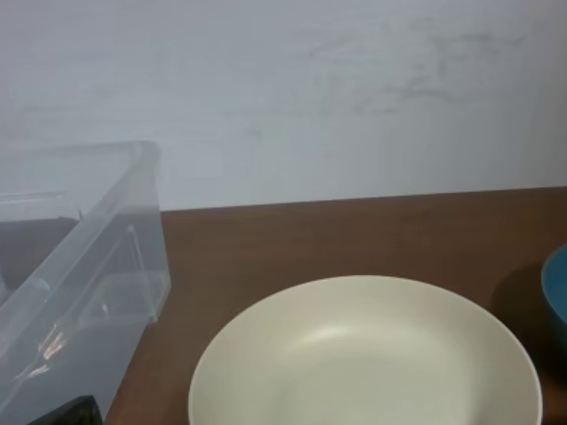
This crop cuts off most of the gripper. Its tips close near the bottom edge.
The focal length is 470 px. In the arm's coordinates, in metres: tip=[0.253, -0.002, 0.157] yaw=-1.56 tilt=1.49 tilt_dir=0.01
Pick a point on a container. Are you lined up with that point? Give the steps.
Container: pixel (55, 326)
Going straight down, the gripper lands: below the image
Error right in the image ≈ -0.147 m
Error up in the image ≈ 0.125 m
Image right, in the arm's axes = (cos(yaw), sin(yaw)) = (cos(-1.56), sin(-1.56)) = (0.011, -1.000)
Image up, in the arm's axes = (-sin(yaw), cos(yaw)) = (1.000, 0.011)
Move = error right * image right + error up * image up = -0.147 * (0.011, -1.000) + 0.125 * (1.000, 0.011) = (0.123, 0.148) m
New position = tip + move = (0.253, -0.002) + (0.123, 0.148) = (0.376, 0.146) m
Length of the move = sqrt(0.123^2 + 0.148^2) = 0.192 m
Lined up (within 0.02 m)? 0.192 >= 0.02, so no
